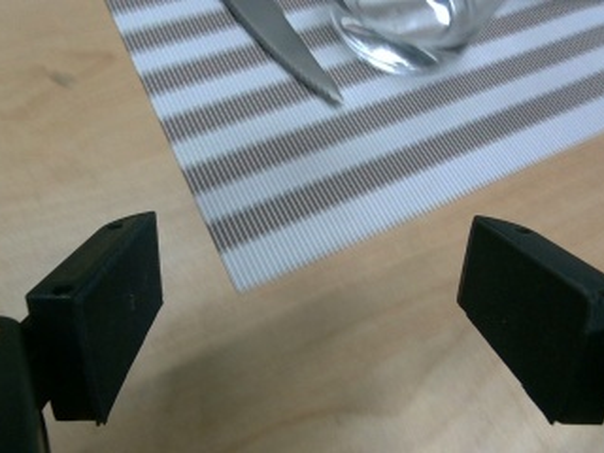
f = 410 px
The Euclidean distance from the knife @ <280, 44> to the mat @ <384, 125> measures 5cm.
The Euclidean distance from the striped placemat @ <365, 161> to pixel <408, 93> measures 4cm.
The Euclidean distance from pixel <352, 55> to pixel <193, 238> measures 10cm.
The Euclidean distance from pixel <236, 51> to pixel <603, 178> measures 16cm.
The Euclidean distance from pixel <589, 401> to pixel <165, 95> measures 15cm.
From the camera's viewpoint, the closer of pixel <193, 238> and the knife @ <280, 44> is pixel <193, 238>.
